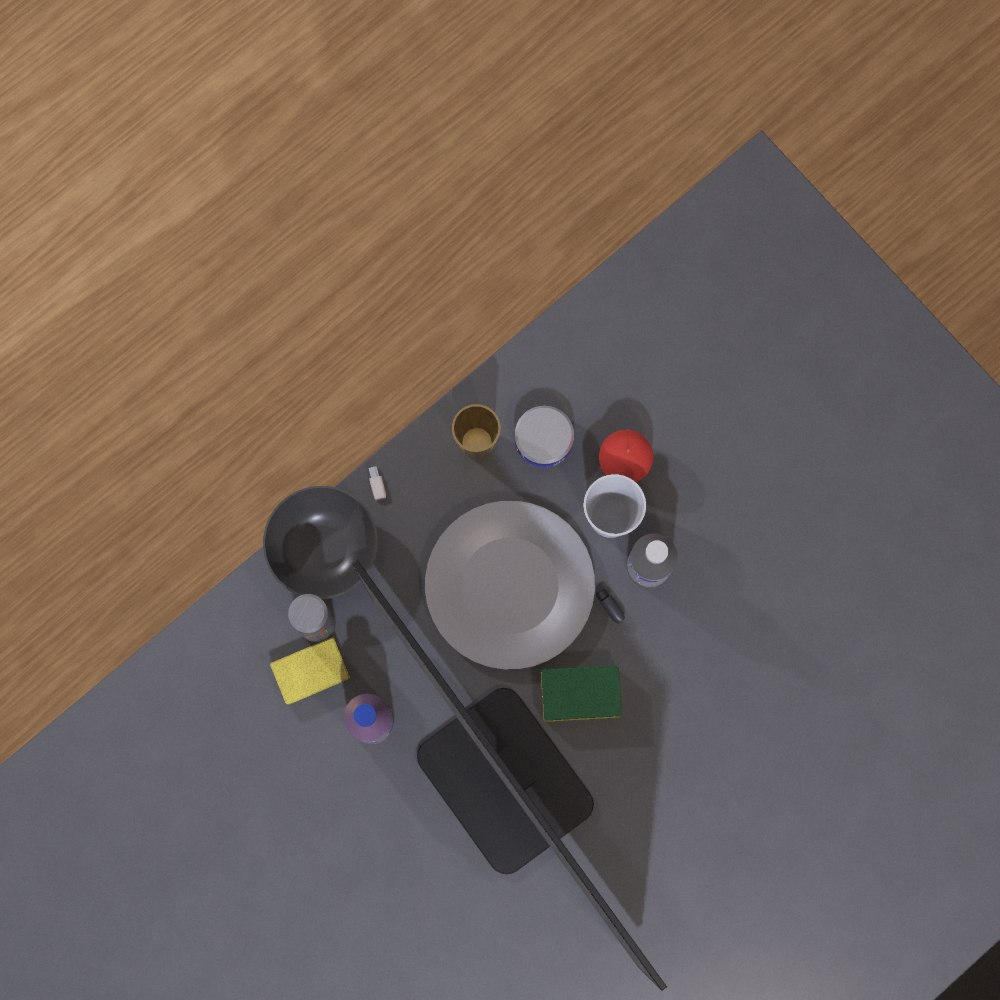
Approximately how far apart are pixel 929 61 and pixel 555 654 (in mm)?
1768

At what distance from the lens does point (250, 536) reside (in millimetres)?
3579

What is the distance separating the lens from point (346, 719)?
250.2 cm

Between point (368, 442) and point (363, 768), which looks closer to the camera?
point (363, 768)

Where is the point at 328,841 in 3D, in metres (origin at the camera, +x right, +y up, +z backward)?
(-0.239, -0.475, -2.584)

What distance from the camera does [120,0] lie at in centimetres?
376.9

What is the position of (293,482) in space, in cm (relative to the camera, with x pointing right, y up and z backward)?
(-40.0, 3.4, -359.8)

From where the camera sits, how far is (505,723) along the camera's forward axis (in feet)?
8.539

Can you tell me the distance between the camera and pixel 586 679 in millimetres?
2587

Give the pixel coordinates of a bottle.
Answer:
[651, 560]

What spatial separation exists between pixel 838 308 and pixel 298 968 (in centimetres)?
121.5

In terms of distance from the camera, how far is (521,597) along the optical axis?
2.639 m

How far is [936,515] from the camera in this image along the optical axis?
8.741 ft

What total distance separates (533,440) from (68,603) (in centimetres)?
129.2

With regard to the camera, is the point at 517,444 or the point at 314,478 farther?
the point at 314,478

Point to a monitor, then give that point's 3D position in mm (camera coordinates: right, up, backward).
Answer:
[488, 791], at (-16, -406, -2586)

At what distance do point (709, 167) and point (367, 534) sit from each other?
1.428 m

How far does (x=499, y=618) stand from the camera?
8.642ft
